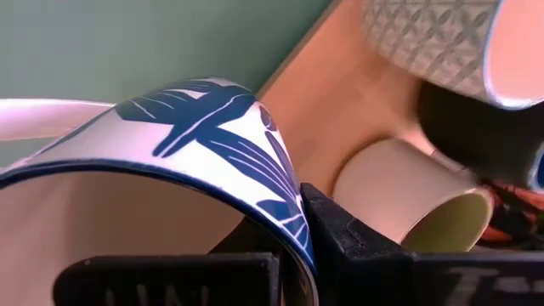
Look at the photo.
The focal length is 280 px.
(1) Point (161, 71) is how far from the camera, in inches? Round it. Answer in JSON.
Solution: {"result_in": 9}
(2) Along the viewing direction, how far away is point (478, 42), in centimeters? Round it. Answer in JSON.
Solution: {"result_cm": 12}
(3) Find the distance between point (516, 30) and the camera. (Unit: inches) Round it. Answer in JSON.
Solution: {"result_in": 5}
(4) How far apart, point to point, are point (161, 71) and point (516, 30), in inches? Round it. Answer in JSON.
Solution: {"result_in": 9}
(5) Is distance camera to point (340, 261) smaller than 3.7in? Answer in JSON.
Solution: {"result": true}
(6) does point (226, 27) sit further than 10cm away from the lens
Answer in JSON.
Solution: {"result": true}
